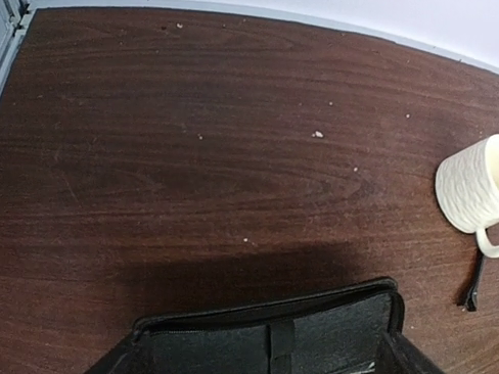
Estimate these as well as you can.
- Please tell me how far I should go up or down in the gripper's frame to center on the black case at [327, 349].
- 0.15m down.
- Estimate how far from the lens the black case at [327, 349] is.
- Approx. 0.26m.
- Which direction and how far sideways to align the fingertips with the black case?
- 0.05m right.
